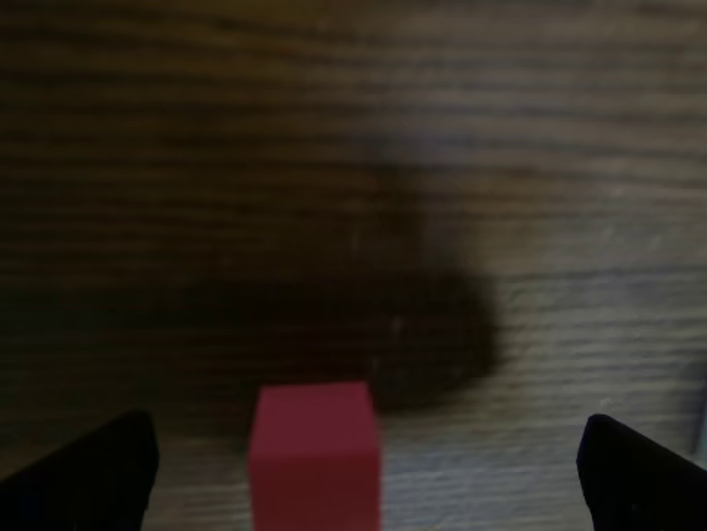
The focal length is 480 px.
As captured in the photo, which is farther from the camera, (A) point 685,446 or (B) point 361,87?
(A) point 685,446

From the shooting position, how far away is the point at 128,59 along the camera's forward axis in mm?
97

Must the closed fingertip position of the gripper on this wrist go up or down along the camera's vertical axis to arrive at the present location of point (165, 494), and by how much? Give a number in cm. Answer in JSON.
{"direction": "down", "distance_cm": 2.1}

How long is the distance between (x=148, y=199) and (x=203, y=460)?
0.06 m

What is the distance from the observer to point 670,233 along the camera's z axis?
114 millimetres

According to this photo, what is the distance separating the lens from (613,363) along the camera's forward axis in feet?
0.40

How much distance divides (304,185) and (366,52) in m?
0.03

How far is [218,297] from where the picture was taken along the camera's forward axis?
0.357 feet

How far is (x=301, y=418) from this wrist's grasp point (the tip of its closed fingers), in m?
0.01

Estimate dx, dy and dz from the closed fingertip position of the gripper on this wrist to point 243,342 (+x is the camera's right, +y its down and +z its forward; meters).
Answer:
(-0.028, -0.018, 0.016)

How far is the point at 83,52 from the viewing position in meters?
0.10

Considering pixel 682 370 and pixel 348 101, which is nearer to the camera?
pixel 348 101

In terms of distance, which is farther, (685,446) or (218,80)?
(685,446)

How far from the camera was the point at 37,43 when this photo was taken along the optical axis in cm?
9.5

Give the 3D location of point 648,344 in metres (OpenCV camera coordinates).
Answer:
(0.075, 0.020, 0.120)

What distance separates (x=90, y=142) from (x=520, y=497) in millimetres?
136

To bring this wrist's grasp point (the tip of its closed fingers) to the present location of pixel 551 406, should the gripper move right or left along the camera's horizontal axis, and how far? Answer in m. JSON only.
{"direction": "right", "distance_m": 0.049}

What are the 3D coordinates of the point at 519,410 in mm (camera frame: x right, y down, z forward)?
(42, 37, 121)

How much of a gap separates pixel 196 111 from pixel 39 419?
8.1 cm

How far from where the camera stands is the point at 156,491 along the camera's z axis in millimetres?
119

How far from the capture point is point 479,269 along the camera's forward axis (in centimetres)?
11.2

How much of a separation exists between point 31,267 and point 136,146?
3.6cm

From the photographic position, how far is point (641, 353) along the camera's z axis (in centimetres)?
12.0

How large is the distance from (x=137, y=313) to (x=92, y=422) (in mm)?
30

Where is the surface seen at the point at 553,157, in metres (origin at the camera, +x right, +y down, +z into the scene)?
(0.046, -0.025, 0.108)
